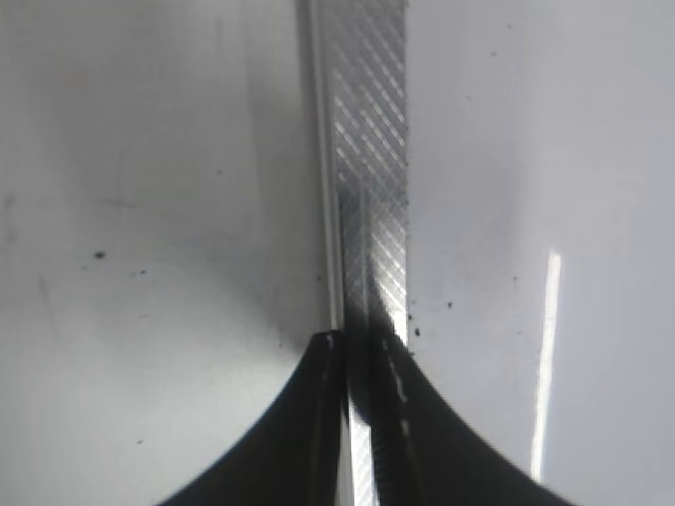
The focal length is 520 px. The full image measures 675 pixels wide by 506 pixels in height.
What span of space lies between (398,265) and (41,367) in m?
0.082

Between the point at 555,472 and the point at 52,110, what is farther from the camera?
the point at 555,472

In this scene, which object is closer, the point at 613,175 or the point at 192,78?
the point at 192,78

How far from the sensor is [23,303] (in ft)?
0.359

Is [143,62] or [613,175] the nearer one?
[143,62]

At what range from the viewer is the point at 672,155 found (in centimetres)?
13.2

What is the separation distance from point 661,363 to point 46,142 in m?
0.170

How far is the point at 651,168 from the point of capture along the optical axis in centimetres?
13.2

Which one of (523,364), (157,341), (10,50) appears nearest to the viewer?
(10,50)

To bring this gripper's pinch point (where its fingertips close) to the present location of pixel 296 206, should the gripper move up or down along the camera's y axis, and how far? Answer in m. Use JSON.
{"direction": "up", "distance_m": 0.042}

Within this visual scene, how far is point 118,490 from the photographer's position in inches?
5.04

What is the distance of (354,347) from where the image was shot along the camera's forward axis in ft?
0.395

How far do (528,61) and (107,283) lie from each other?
10.4 cm

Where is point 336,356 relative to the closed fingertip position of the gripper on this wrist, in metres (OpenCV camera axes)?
(-0.003, -0.011, -0.016)

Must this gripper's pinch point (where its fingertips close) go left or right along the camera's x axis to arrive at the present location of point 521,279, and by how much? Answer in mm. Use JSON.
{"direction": "right", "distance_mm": 44}

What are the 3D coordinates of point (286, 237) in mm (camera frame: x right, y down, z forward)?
(-12, 0, 117)

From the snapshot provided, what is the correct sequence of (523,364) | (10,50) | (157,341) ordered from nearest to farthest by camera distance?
(10,50), (157,341), (523,364)

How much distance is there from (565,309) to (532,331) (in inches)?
0.42

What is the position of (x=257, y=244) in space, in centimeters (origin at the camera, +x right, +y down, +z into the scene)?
(-1.8, 0.2, 11.7)

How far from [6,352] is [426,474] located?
94 mm

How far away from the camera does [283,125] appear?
0.110 meters

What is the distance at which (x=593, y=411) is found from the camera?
153 millimetres

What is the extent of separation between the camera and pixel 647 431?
161 mm

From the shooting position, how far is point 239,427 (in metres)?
0.130

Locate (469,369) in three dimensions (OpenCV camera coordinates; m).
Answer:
(0.035, 0.035, 0.138)

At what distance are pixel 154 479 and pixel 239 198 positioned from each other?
0.074 meters

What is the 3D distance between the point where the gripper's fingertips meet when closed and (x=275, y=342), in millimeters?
21
